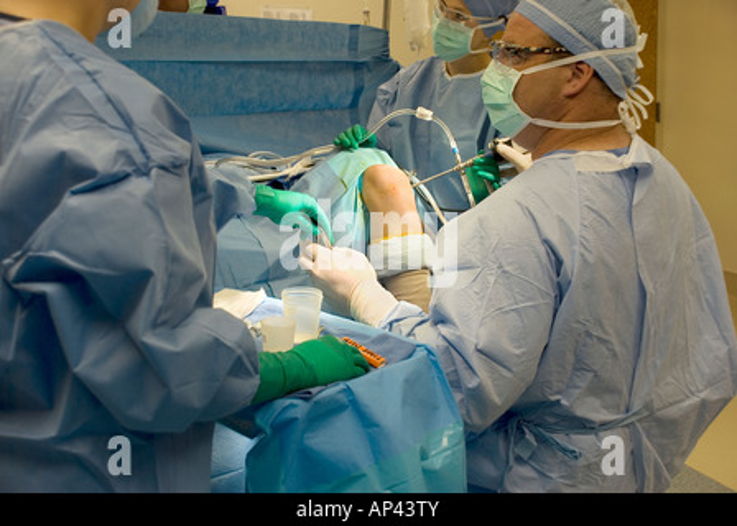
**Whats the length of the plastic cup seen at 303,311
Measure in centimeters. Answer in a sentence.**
The overall length of the plastic cup seen at 303,311 works out to 9 centimetres.

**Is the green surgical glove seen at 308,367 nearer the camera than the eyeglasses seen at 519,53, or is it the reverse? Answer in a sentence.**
The nearer to the camera, of the green surgical glove seen at 308,367 and the eyeglasses seen at 519,53, is the green surgical glove.

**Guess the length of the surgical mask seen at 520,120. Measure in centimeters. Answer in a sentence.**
Judging from the image, the surgical mask seen at 520,120 is about 30 centimetres long.

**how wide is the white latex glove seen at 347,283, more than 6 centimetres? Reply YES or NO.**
YES

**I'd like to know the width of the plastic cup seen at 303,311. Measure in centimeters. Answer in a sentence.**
A gripper closing on the plastic cup seen at 303,311 needs an opening of about 6 centimetres.

